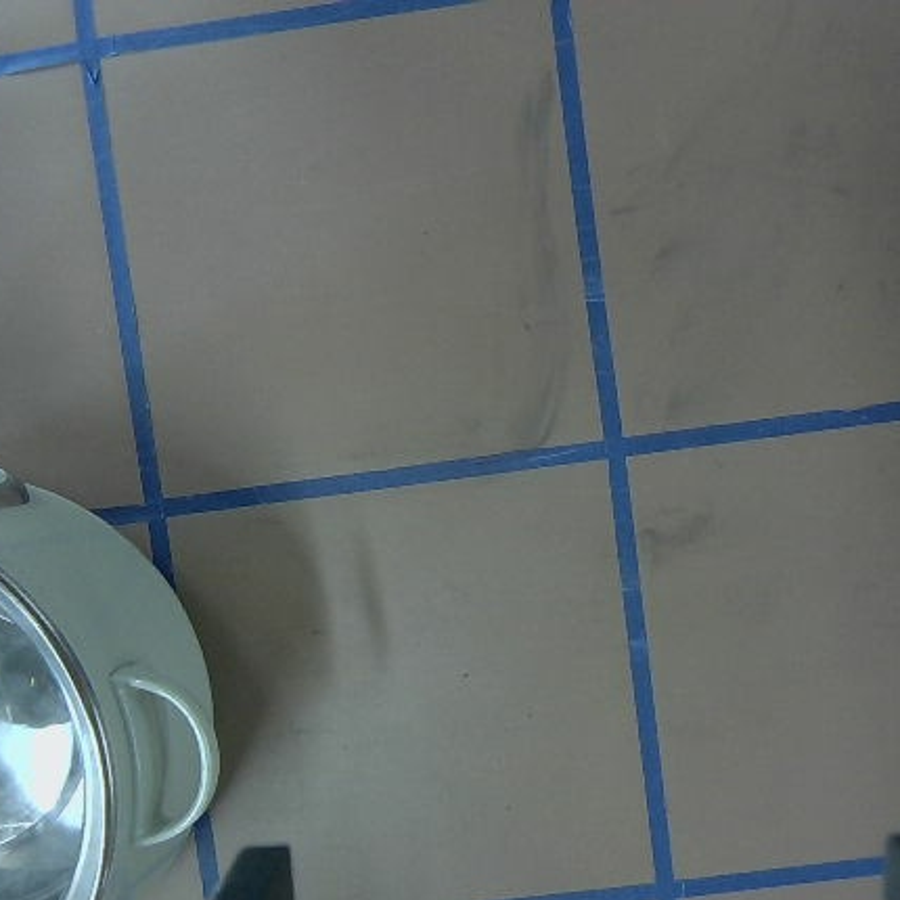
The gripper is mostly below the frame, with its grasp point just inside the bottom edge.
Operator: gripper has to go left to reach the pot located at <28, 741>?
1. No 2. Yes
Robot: 2
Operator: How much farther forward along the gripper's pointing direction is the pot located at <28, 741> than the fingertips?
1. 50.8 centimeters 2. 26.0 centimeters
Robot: 2
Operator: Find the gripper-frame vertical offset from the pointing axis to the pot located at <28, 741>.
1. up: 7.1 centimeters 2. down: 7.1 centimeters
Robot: 2
